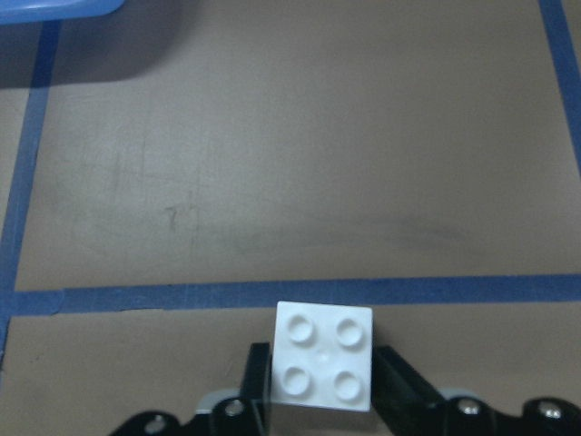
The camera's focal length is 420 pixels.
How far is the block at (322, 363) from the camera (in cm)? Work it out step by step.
Physical size ≈ 3.1 cm
Endpoints: (319, 406), (327, 305)
Apparent size = sqrt((327 - 319)^2 + (406 - 305)^2) = 101 px
Depth = focal length * physical size / apparent size = 420 * 3.1 / 101 = 12.9 cm
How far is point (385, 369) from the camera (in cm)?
14.1
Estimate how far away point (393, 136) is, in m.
0.179
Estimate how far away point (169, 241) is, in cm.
17.3
